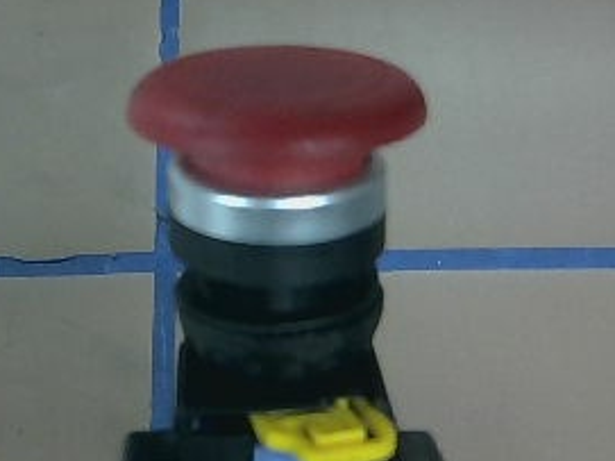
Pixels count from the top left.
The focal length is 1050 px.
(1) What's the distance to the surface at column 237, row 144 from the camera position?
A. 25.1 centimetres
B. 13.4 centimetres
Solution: B
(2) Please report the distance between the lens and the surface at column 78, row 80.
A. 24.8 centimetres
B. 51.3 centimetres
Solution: B
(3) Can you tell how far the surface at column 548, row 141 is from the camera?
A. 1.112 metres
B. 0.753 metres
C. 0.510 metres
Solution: C
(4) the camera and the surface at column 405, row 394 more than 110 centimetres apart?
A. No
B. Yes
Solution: A
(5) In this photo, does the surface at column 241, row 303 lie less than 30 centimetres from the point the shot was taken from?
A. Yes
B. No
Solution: A
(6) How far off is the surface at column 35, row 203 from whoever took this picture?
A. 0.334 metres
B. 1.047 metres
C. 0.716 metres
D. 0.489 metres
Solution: D
